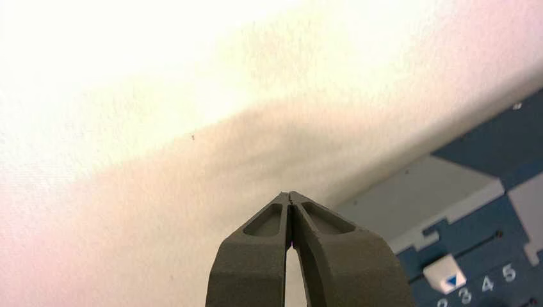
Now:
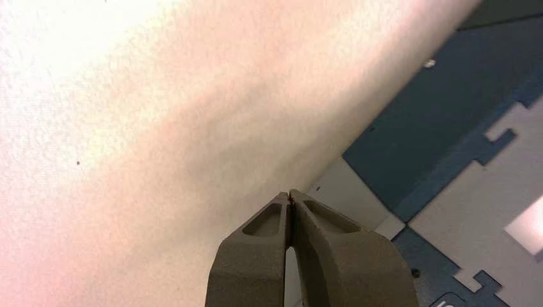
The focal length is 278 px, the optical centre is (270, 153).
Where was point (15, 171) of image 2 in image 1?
[149, 124]
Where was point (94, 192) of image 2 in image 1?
[203, 154]
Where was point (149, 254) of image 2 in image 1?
[230, 216]
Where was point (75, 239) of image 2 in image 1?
[174, 191]
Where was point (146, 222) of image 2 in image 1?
[237, 187]
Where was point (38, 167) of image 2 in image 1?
[167, 124]
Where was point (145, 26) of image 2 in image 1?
[284, 36]
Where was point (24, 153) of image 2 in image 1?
[162, 111]
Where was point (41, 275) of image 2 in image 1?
[135, 217]
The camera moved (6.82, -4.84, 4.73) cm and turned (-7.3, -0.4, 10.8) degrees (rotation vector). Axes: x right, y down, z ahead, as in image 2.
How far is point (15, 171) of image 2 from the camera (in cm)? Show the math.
In image 1: (149, 124)
Lens distortion: small
Corrected for the turn = (149, 124) rotated by (7.3, 0.4, -10.8) degrees = (143, 111)
Shift in x = 143 - 15 = 128 px
Pixels from centre = 143 - 270 = -127 px
Depth = (focal length * move right - pixels from centre * move ahead) / shift = (278 * 6.82 - (-127) * 4.73) / 128 = (1895.96 - (-600.71)) / 128 = 2496.67 / 128 = 19.5 cm
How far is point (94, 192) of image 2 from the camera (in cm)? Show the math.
In image 1: (203, 154)
Lens distortion: small
Corrected for the turn = (203, 154) rotated by (7.3, 0.4, -10.8) degrees = (203, 131)
Shift in x = 203 - 94 = 109 px
Pixels from centre = 203 - 270 = -67 px
Depth = (focal length * move right - pixels from centre * move ahead) / shift = (278 * 6.82 - (-67) * 4.73) / 109 = (1895.96 - (-316.91)) / 109 = 2212.87 / 109 = 20.3 cm
